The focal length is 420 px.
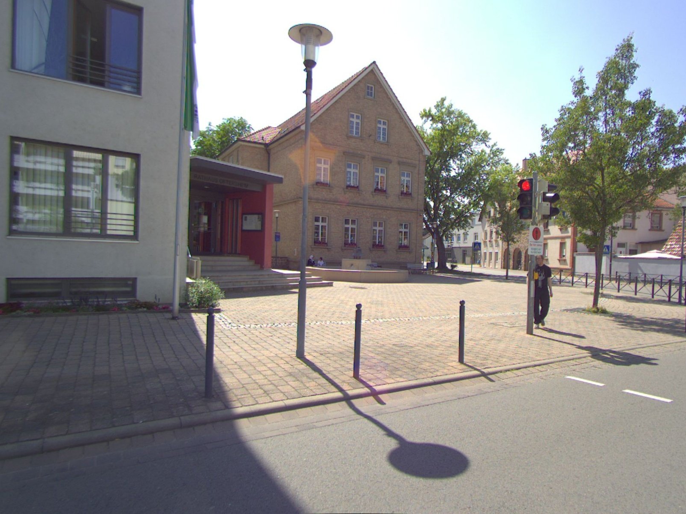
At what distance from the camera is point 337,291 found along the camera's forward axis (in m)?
14.2

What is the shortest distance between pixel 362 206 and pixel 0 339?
1084 inches

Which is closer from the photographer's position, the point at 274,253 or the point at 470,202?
the point at 274,253

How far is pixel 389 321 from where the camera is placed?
9.24m

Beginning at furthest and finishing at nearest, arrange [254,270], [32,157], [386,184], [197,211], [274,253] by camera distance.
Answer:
[386,184] > [274,253] > [197,211] > [254,270] > [32,157]

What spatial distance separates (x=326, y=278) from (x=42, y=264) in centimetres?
1288

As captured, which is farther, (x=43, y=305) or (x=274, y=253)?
(x=274, y=253)

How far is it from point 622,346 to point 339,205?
25171 mm

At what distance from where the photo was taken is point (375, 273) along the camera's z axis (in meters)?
22.4

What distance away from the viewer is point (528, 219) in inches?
341

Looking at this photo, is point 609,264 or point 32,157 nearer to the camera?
point 32,157

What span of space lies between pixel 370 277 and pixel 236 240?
283 inches

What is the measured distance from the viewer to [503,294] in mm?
16829

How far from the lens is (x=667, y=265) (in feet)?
103

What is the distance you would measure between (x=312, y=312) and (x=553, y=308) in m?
7.73

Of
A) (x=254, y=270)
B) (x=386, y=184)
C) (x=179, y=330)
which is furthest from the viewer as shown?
(x=386, y=184)

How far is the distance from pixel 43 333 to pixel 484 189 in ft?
116

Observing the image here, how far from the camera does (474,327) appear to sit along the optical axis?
879 cm

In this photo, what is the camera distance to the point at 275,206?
3390 cm

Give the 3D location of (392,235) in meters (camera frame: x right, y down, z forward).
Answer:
(4.05, -1.66, 33.97)

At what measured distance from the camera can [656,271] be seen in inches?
1275

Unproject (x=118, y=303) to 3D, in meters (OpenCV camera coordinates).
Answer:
(-4.79, 0.96, 9.21)

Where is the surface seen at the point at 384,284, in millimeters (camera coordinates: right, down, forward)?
(1834, 1169, 18393)
